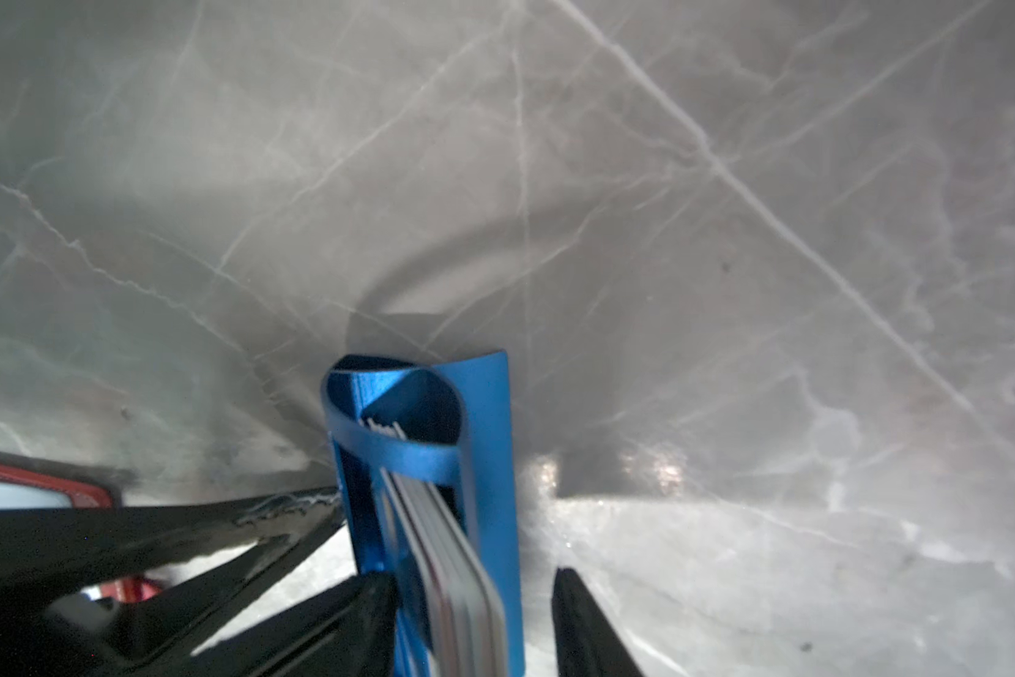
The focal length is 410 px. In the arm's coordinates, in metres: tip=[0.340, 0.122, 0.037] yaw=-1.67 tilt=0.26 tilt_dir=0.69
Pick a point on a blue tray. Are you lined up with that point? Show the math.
Blue tray: pixel (488, 432)
Going straight down, the gripper lands at: (466, 593)
Gap right in the picture: about 0.001 m
Gap up in the picture: about 0.028 m
Picture right, in the arm's axes = (cos(yaw), sin(yaw)) = (cos(-1.67), sin(-1.67)) = (-0.099, -0.995)
Picture up, in the arm's axes = (-sin(yaw), cos(yaw)) = (0.995, -0.099)
Move = gap right * picture right + gap up * picture up = 0.001 * (-0.099, -0.995) + 0.028 * (0.995, -0.099) = (0.028, -0.004) m
Target = tip + move = (0.340, 0.122) + (0.028, -0.004) = (0.368, 0.118) m
Length of the move = sqrt(0.028^2 + (-0.004)^2) = 0.028 m
Lined up (within 0.02 m)? 0.028 >= 0.02, so no
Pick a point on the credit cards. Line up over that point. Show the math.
Credit cards: pixel (456, 611)
Going straight down, the gripper lands at: (466, 593)
Gap right in the picture: about 0.002 m
Gap up in the picture: about 0.017 m (measured in the arm's xy plane; from this camera angle, the point appears below the landing spot)
Picture right, in the arm's axes = (cos(yaw), sin(yaw)) = (cos(-1.67), sin(-1.67)) = (-0.099, -0.995)
Picture up, in the arm's axes = (-sin(yaw), cos(yaw)) = (0.995, -0.099)
Move = gap right * picture right + gap up * picture up = 0.002 * (-0.099, -0.995) + 0.017 * (0.995, -0.099) = (0.017, -0.004) m
Target = tip + move = (0.340, 0.122) + (0.017, -0.004) = (0.357, 0.118) m
Length of the move = sqrt(0.017^2 + (-0.004)^2) = 0.017 m
Lined up to begin with (within 0.02 m)? 0.017 < 0.02, so yes
